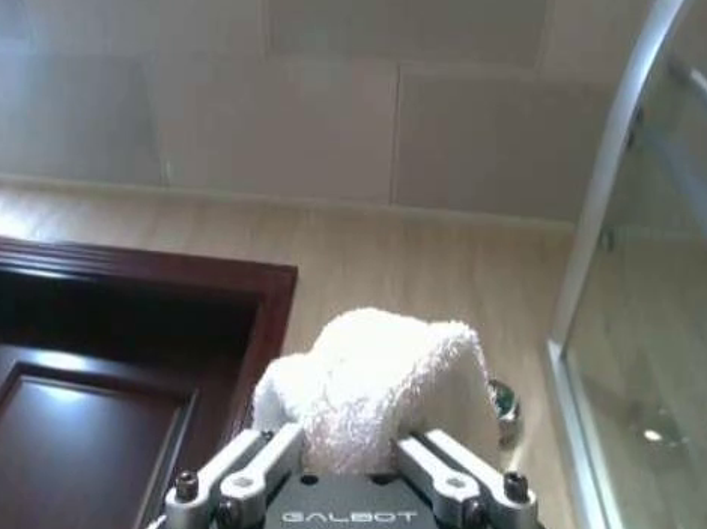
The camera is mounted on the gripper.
Input: Any ceiling in view? (Y/N)
Output: Y
